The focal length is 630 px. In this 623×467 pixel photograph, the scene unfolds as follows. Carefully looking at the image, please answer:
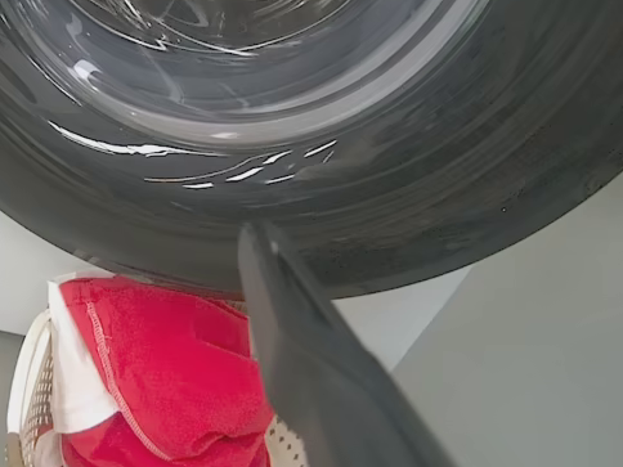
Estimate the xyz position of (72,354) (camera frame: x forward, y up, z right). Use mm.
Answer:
(466, -97, -183)

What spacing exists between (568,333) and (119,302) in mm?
771

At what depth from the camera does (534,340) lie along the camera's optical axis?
1001mm

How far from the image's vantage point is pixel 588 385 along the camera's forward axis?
3.207 feet

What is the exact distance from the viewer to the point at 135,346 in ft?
1.553

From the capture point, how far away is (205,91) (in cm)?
45.3

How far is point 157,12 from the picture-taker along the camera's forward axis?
427 mm

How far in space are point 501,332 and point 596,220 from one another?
0.524 metres

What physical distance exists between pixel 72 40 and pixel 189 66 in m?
0.089

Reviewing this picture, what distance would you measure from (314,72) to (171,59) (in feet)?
0.340

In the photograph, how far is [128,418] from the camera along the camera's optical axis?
0.455 metres

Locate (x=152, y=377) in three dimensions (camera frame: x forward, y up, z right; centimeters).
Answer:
(47.0, -11.1, -11.8)

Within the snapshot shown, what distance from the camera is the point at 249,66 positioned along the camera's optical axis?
0.455 m

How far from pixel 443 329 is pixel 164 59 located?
1.959ft

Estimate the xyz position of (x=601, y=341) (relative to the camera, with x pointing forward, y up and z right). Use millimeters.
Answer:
(1075, -154, 410)

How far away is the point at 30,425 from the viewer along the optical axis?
0.460 metres

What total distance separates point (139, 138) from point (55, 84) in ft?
0.241

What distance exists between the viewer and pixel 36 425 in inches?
18.88
